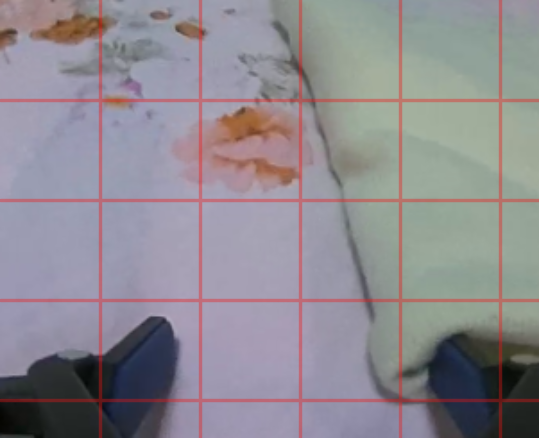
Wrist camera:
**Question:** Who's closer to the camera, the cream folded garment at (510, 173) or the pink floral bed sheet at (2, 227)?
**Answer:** the pink floral bed sheet

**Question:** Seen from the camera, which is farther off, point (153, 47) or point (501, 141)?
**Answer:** point (153, 47)

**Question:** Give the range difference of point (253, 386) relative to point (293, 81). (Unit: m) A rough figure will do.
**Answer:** -0.14 m

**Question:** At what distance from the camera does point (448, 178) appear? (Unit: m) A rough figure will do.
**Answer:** 0.19 m

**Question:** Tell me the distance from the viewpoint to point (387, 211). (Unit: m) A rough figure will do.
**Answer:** 0.18 m

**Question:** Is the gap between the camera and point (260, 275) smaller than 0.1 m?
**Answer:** no

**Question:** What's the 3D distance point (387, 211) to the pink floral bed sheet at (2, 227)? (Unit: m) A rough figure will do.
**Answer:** 0.12 m

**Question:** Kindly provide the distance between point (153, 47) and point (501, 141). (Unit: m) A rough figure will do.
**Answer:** 0.18 m

